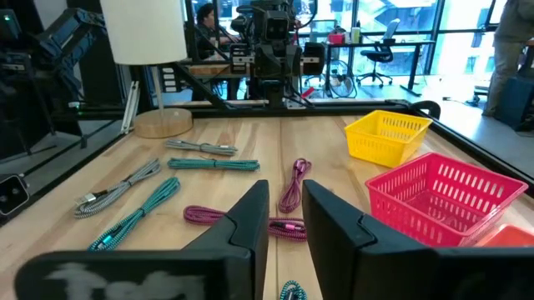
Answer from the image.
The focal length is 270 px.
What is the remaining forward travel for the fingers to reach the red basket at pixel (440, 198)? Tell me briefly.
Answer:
Still 231 millimeters.
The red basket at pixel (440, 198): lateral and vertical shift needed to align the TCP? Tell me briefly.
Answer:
Move 232 millimeters to the right and 141 millimeters down.
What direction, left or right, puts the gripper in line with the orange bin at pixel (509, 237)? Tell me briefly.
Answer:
Hmm, right.
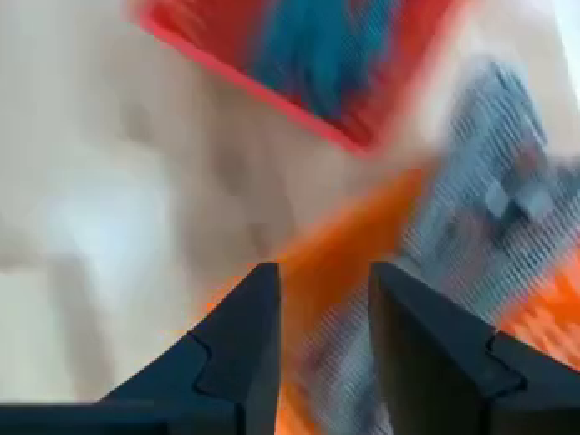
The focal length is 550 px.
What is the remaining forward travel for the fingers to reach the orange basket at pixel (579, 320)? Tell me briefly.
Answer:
Still 104 millimeters.
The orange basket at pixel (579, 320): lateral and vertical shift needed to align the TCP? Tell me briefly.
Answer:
Move 116 millimeters to the right and 75 millimeters down.
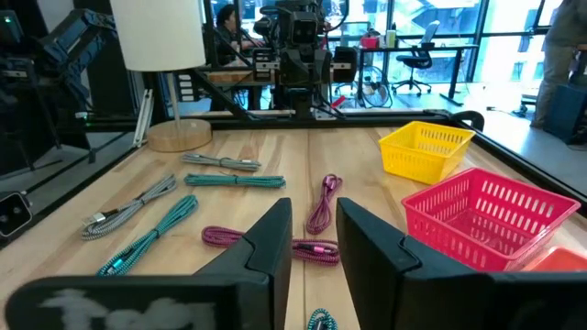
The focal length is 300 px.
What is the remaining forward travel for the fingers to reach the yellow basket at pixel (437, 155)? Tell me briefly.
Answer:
Still 324 millimeters.
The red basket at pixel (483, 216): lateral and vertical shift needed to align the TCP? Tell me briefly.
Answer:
Move 234 millimeters to the right and 140 millimeters down.
